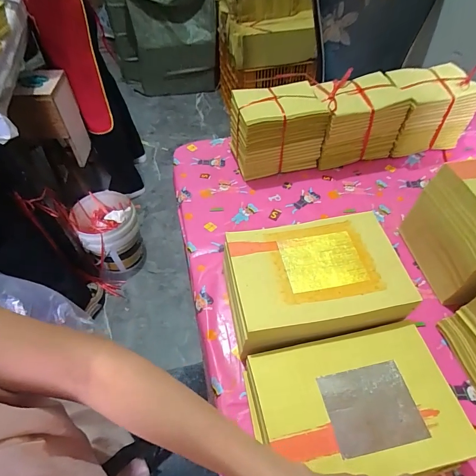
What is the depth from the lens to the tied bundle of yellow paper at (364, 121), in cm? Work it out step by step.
Opposite edges: (370, 73), (370, 160)
Physical span across the line of sight ≈ 18.3 cm
Span in pixels = 160 - 73 = 87 px
Focal length ≈ 330 px
Depth = focal length × physical span / span in pixels = 330 × 18.3 / 87 = 69.4 cm
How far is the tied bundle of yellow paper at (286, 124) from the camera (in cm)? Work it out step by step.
Opposite edges: (282, 85), (282, 173)
Physical span across the line of sight ≈ 18.1 cm
Span in pixels = 173 - 85 = 88 px
Depth = focal length × physical span / span in pixels = 330 × 18.1 / 88 = 67.9 cm
